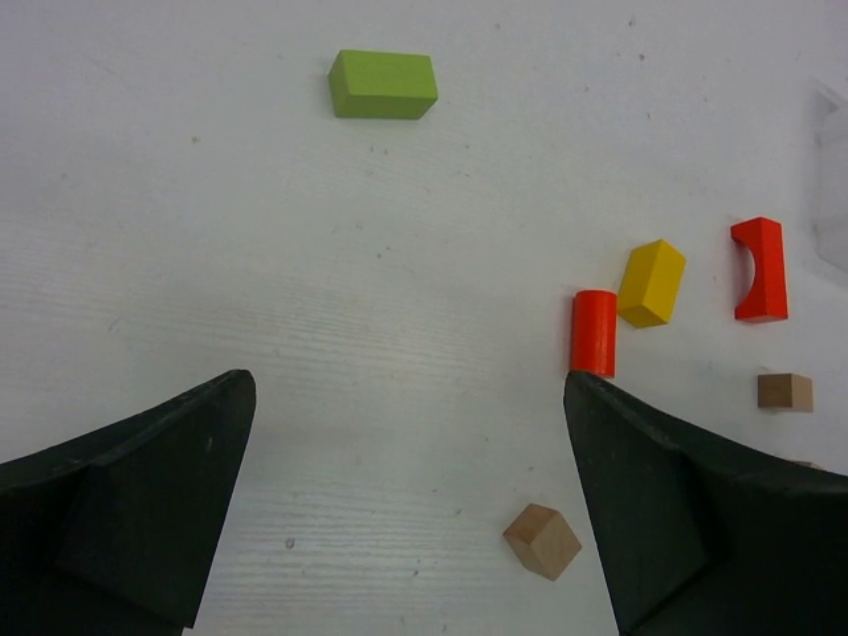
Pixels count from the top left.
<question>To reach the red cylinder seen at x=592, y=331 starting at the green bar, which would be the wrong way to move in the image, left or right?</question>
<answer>left</answer>
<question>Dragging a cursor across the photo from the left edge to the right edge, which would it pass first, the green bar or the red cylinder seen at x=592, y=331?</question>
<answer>the green bar</answer>
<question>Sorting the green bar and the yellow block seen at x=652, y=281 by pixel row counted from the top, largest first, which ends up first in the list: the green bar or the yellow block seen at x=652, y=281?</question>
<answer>the yellow block</answer>
